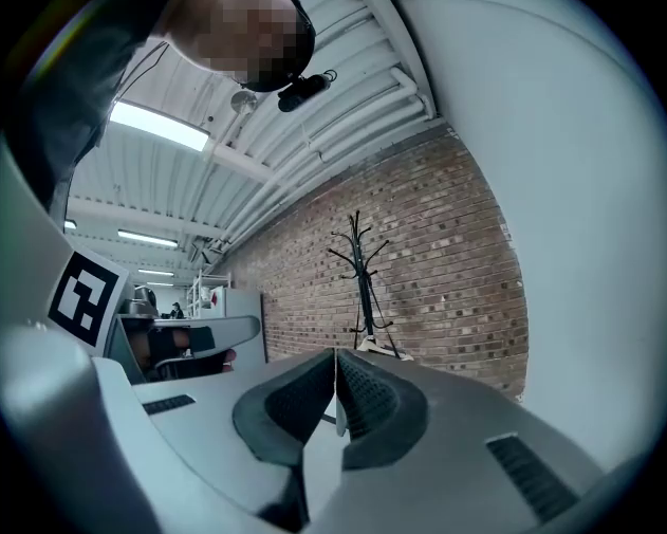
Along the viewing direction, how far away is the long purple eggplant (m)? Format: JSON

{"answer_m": null}

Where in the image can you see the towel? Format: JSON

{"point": null}

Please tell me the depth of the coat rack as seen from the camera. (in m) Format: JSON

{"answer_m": 0.92}

